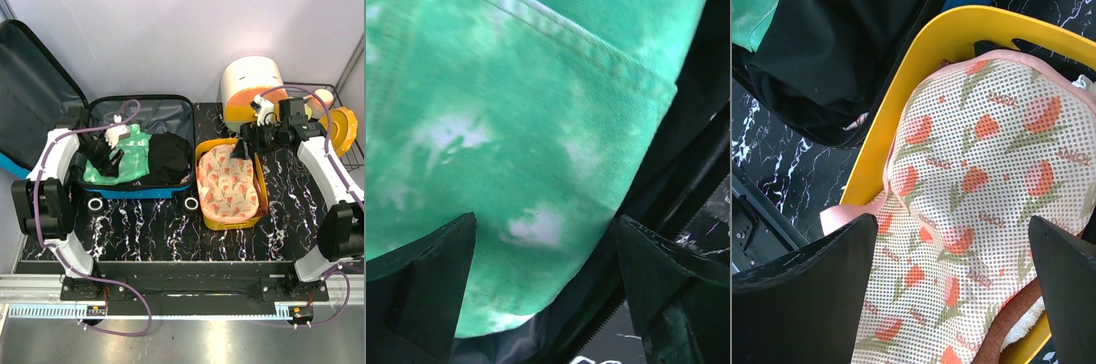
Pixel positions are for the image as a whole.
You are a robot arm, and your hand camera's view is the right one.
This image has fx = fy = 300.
How much lateral travel brings the tool tip in line with the yellow basin at <937, 38>? I need it in mm.
left: 13 millimetres

Sideways adjustment for the tulip-print cloth at <990, 174>? I need it in mm.
right: 30 millimetres

How much approach distance remains between the fingertips and the tulip-print cloth at <990, 174>? I need it in mm.
77 millimetres

how far do I still have to push forward to be even with the yellow basin at <937, 38>
I need it in mm.
176 millimetres

